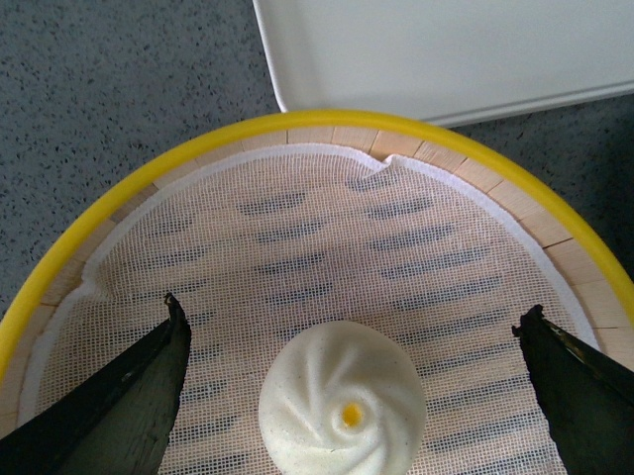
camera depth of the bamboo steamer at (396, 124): 14.3 cm
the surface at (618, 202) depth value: 20.5 cm
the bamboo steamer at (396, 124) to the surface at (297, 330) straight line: 8.7 cm
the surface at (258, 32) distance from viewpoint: 22.3 cm
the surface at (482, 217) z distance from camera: 16.3 cm
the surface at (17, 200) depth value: 19.2 cm
